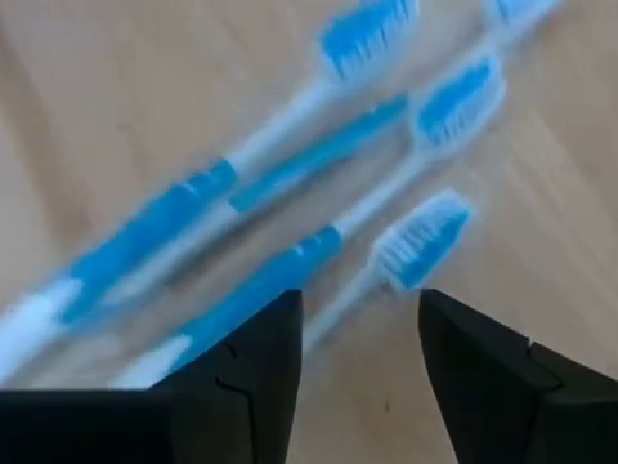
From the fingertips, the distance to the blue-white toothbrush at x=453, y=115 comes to 6.6 cm.
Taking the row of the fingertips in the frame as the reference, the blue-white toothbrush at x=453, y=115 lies above it.
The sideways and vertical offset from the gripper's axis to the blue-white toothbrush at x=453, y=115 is 3.1 cm right and 4.5 cm up.
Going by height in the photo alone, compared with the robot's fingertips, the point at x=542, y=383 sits lower.
